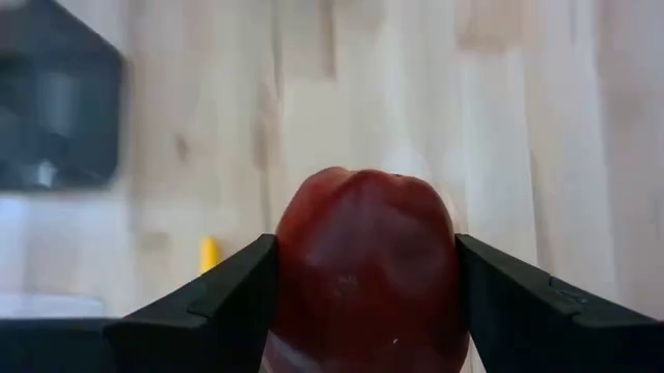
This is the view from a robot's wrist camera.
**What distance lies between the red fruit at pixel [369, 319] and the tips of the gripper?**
27 millimetres

